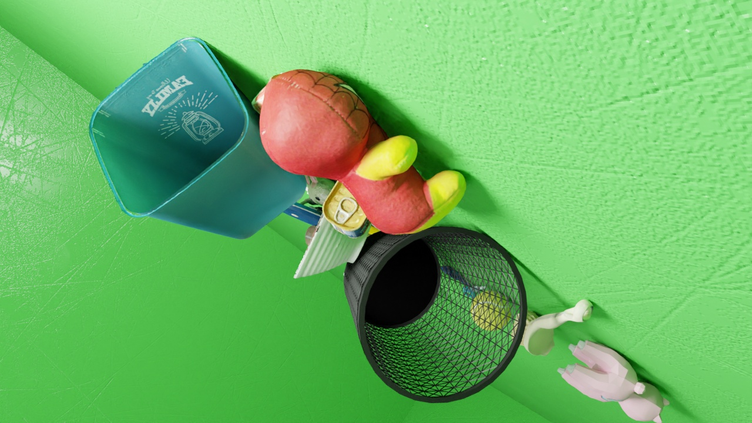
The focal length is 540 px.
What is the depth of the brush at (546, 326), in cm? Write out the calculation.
Edges: (529, 352), (589, 300)
Physical size parallel to the image plane ≈ 11.2 cm
Apparent size = √((589 − 529)² + (352 − 300)²) = 79 px
Distance = focal length × physical size ÷ apparent size = 540 × 11.2 ÷ 79 = 76.6 cm
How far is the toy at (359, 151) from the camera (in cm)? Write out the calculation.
Edges: (264, 86), (437, 222)
Physical size parallel to the image plane ≈ 22.1 cm
Apparent size = √((437 − 264)² + (222 − 86)²) = 220 px
Distance = focal length × physical size ÷ apparent size = 540 × 22.1 ÷ 220 = 54.2 cm
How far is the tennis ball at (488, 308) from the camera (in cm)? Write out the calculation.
Edges: (470, 311), (510, 311)
Physical size parallel to the image plane ≈ 6.6 cm
Apparent size = 510 − 470 = 40 px
Distance = focal length × physical size ÷ apparent size = 540 × 6.6 ÷ 40 = 89.1 cm
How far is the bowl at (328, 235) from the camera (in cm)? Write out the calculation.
Edges: (342, 184), (294, 278)
Physical size parallel to the image plane ≈ 15.1 cm
Apparent size = √((342 − 294)² + (278 − 184)²) = 106 px
Distance = focal length × physical size ÷ apparent size = 540 × 15.1 ÷ 106 = 76.9 cm
